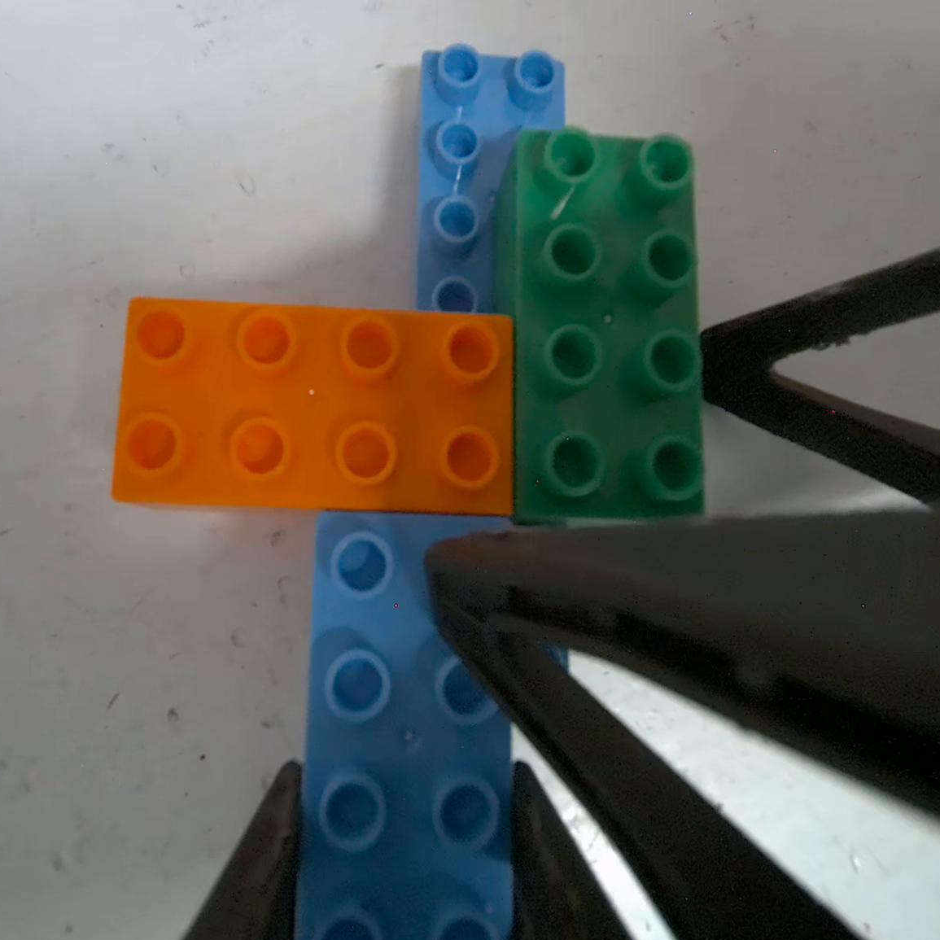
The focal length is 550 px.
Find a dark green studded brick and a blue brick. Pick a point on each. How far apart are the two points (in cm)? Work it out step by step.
Dark green studded brick: at (597, 266), depth ≈ 8.9 cm
Blue brick: at (408, 880), depth ≈ 7.9 cm
Difference in the image plane ≈ 9.2 cm
Depth difference = 8.9 - 7.9 = 1.0 cm
Distance = sqrt(difference in the image plane^2 + depth difference^2) = sqrt(9.2^2 + 1.0^2) = 9.3 cm
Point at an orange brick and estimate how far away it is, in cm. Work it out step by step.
Position in the image: (283, 404)
Opposite edges: (120, 399), (511, 417)
Size in the image = sqrt((511 - 120)^2 + (417 - 399)^2) = 391 px
True size ≈ 6.2 cm
Distance from the camera = focal length * true size / size in the image = 550 * 6.2 / 391 = 8.7 cm
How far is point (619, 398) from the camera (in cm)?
9.0
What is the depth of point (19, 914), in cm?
11.1
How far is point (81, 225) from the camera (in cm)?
12.9
